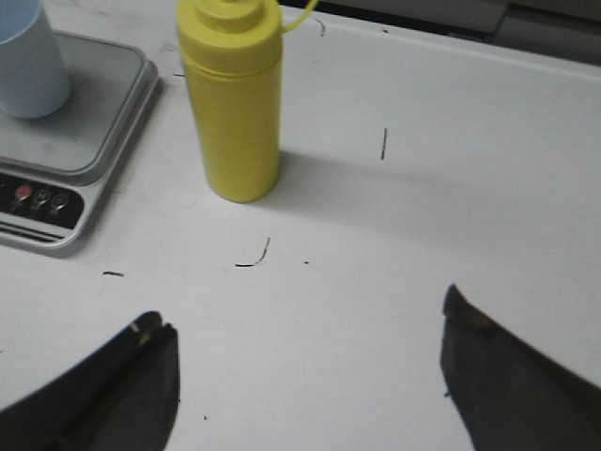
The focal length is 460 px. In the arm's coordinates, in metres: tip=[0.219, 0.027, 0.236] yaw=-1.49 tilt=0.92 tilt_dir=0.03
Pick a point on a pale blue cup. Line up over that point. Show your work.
Pale blue cup: pixel (34, 79)
Spot straight below the gripper: (289, 443)
Gap right in the picture ~ -0.188 m
Gap up in the picture ~ 0.230 m
Picture right, in the arm's axes = (cos(yaw), sin(yaw)) = (cos(-1.49), sin(-1.49)) = (0.081, -0.997)
Picture up, in the arm's axes = (-sin(yaw), cos(yaw)) = (0.997, 0.081)
Move = gap right * picture right + gap up * picture up = -0.188 * (0.081, -0.997) + 0.230 * (0.997, 0.081) = (0.214, 0.206) m
Target = tip + move = (0.219, 0.027) + (0.214, 0.206) = (0.433, 0.233) m
Distance to move = sqrt(0.214**2 + 0.206**2) = 0.297 m
Already lined up (within 0.02 m)? 0.297 >= 0.02, so no
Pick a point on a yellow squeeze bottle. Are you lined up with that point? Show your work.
Yellow squeeze bottle: pixel (230, 38)
Spot straight below the gripper: (289, 443)
Gap right in the picture ~ -0.037 m
Gap up in the picture ~ 0.183 m
Picture right, in the arm's axes = (cos(yaw), sin(yaw)) = (cos(-1.49), sin(-1.49)) = (0.081, -0.997)
Picture up, in the arm's axes = (-sin(yaw), cos(yaw)) = (0.997, 0.081)
Move = gap right * picture right + gap up * picture up = -0.037 * (0.081, -0.997) + 0.183 * (0.997, 0.081) = (0.179, 0.052) m
Target = tip + move = (0.219, 0.027) + (0.179, 0.052) = (0.398, 0.079) m
Distance to move = sqrt(0.179**2 + 0.052**2) = 0.186 m
Lined up (within 0.02 m)? 0.186 >= 0.02, so no
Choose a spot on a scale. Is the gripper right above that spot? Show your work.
Scale: pixel (63, 157)
Spot straight below the gripper: (289, 443)
Gap right in the picture ~ -0.176 m
Gap up in the picture ~ 0.195 m
Picture right, in the arm's axes = (cos(yaw), sin(yaw)) = (cos(-1.49), sin(-1.49)) = (0.081, -0.997)
Picture up, in the arm's axes = (-sin(yaw), cos(yaw)) = (0.997, 0.081)
Move = gap right * picture right + gap up * picture up = -0.176 * (0.081, -0.997) + 0.195 * (0.997, 0.081) = (0.180, 0.191) m
Target = tip + move = (0.219, 0.027) + (0.180, 0.191) = (0.399, 0.218) m
Distance to move = sqrt(0.180**2 + 0.191**2) = 0.262 m
Lined up (within 0.02 m)? 0.262 >= 0.02, so no
